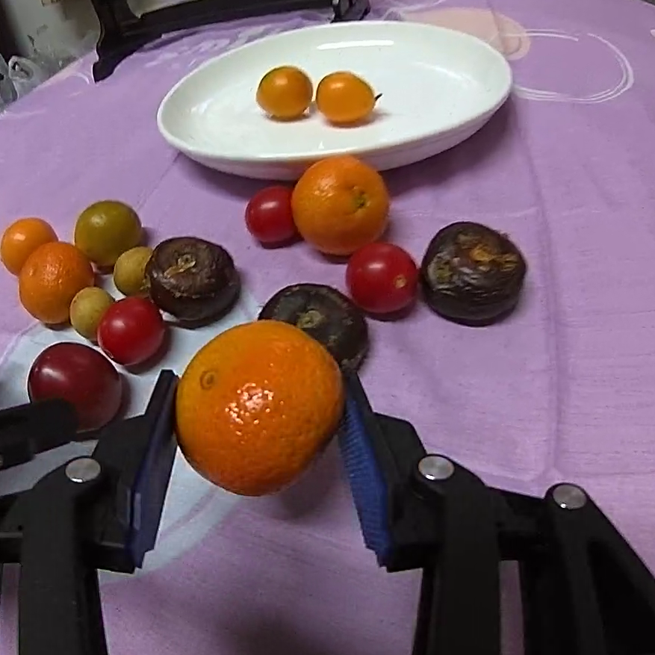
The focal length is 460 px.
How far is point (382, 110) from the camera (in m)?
0.30
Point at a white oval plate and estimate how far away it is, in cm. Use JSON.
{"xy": [439, 83], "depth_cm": 31.1}
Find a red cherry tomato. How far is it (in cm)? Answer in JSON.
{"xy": [381, 275], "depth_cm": 17.2}
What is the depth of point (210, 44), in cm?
52.0
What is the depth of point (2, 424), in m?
0.12
